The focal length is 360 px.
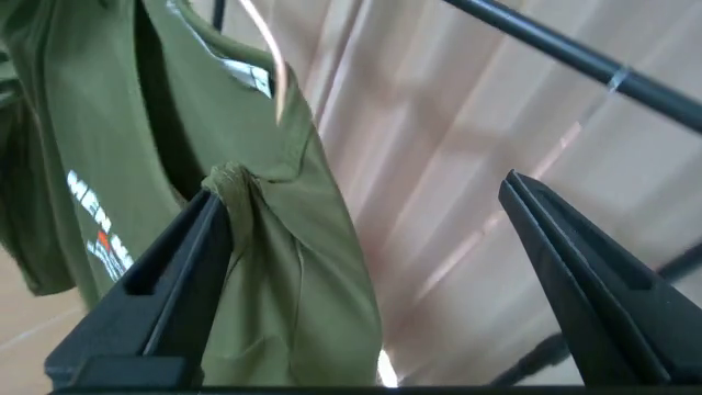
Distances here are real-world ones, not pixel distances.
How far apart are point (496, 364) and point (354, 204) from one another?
19.88 inches

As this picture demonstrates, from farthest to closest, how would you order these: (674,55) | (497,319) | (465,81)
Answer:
(497,319) > (465,81) > (674,55)

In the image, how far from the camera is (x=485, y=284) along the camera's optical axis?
75.4 cm

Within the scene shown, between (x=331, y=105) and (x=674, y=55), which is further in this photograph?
(x=331, y=105)

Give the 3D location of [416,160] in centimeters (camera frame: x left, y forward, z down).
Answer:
(-13.1, 69.6, -7.4)

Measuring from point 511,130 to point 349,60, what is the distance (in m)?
0.313

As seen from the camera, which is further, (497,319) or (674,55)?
(497,319)

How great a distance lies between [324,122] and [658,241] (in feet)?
2.042

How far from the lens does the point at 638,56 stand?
1.482 ft

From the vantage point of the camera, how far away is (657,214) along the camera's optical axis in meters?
0.523

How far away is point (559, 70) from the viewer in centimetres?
50.5

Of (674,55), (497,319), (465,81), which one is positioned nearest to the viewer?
(674,55)

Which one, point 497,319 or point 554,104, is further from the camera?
point 497,319

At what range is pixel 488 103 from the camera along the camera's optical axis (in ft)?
1.901

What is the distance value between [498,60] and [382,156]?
0.279 m

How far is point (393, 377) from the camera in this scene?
1078 millimetres

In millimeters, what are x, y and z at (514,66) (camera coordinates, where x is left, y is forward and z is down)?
(-251, 533, -201)

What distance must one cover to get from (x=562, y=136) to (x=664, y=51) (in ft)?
0.503

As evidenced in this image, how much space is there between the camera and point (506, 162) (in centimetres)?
61.0

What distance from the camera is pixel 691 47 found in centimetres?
42.3

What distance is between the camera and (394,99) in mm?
649

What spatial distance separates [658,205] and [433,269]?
422 millimetres

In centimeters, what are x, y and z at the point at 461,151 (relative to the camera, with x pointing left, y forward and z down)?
(-20.3, 64.3, -8.5)
